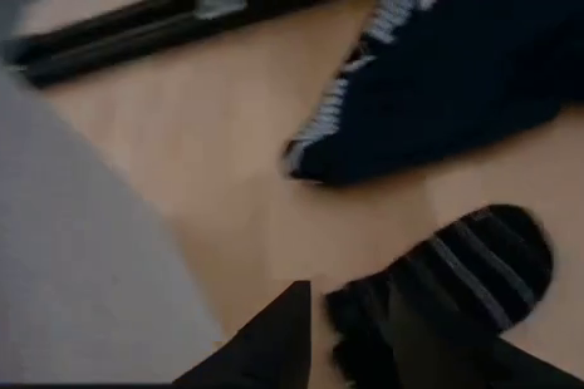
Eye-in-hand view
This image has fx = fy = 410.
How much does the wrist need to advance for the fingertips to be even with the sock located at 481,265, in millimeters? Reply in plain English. The sock located at 481,265 lies ahead of the gripper tips, along the gripper axis, by 138mm.
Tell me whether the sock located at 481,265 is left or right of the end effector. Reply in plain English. From the hand's current position, the sock located at 481,265 is to the right.
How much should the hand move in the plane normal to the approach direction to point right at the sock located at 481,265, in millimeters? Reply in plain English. To line the gripper up with the sock located at 481,265 in its own frame, it should move 94mm to the right and 53mm down.
